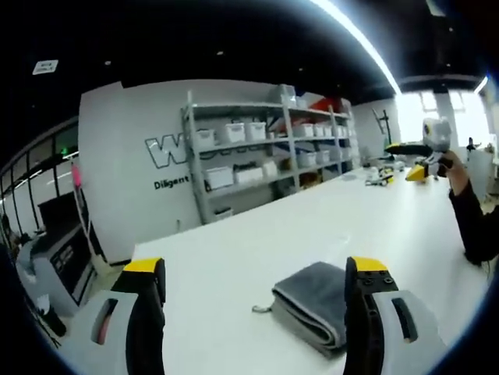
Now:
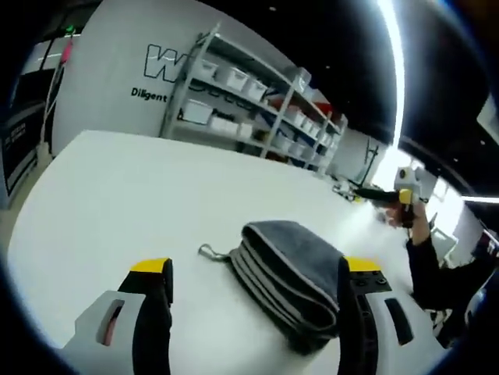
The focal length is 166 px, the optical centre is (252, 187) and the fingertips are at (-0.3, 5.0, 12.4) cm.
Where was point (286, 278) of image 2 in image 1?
[305, 316]
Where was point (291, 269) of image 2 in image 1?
[304, 310]
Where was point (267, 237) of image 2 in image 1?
[287, 292]
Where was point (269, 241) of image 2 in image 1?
[288, 295]
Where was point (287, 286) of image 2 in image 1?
[305, 320]
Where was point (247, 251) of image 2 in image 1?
[279, 303]
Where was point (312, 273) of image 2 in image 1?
[319, 307]
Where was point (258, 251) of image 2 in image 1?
[286, 302]
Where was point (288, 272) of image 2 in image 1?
[303, 313]
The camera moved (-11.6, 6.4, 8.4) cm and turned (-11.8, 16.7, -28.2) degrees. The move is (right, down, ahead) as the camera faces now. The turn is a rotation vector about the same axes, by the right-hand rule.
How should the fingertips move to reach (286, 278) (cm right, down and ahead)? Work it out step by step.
In image 1: (305, 316)
Lens distortion: too large to triangulate
Depth by eye ≈ 15.6 cm
Right of the camera ≈ 3.7 cm
Down from the camera ≈ 9.8 cm
From the fingertips = (right, down, depth) − fingertips = (3.7, 9.8, 15.6) − (-0.3, 5.0, 12.4) = (4.0, 4.8, 3.2) cm
Between the fingers? no
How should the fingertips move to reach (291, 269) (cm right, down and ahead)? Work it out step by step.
In image 1: (304, 310)
Lens distortion: too large to triangulate
Depth by eye ≈ 15.9 cm
Right of the camera ≈ 4.2 cm
Down from the camera ≈ 8.8 cm
From the fingertips = (right, down, depth) − fingertips = (4.2, 8.8, 15.9) − (-0.3, 5.0, 12.4) = (4.5, 3.8, 3.5) cm
Between the fingers? no
